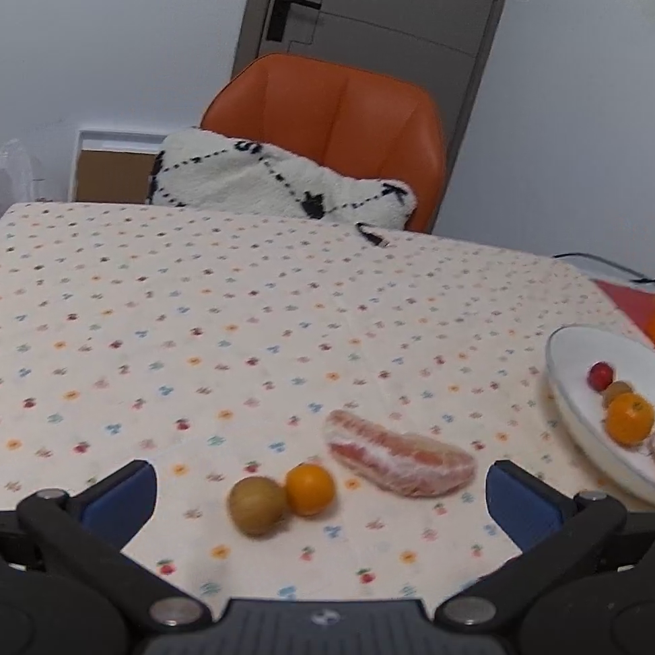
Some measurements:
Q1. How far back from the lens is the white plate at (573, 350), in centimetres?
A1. about 37.9 centimetres

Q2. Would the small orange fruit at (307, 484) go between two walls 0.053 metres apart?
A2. yes

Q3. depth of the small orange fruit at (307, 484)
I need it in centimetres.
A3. about 22.3 centimetres

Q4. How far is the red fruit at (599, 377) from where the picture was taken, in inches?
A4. about 14.5 inches

